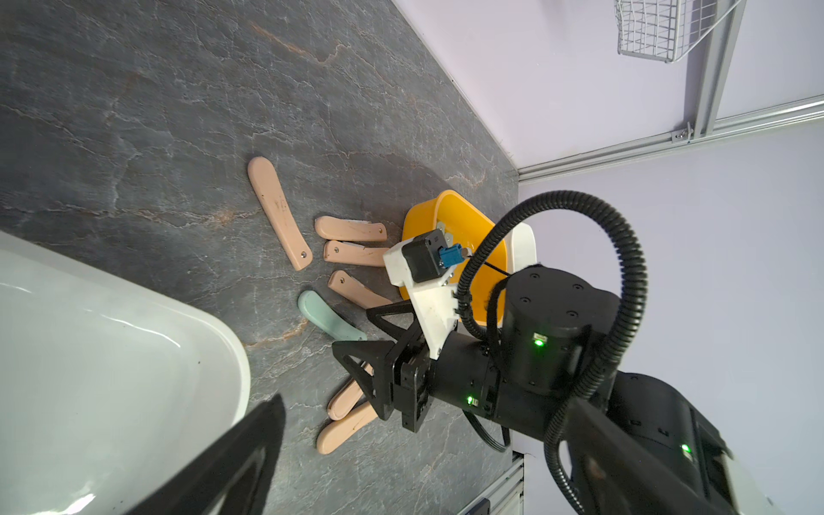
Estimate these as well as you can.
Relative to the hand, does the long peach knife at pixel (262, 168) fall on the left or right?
left
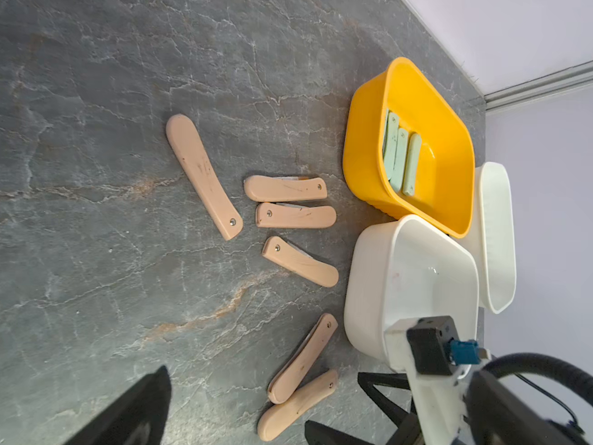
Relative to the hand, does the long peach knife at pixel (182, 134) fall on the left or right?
left
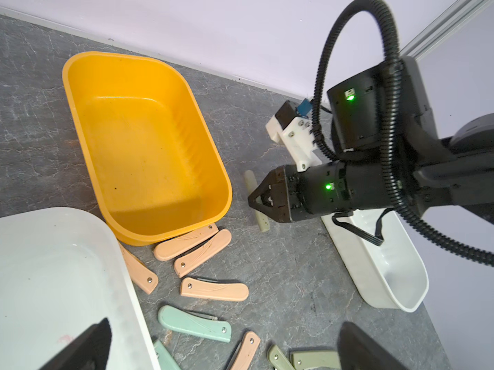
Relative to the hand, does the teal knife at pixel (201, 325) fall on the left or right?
left
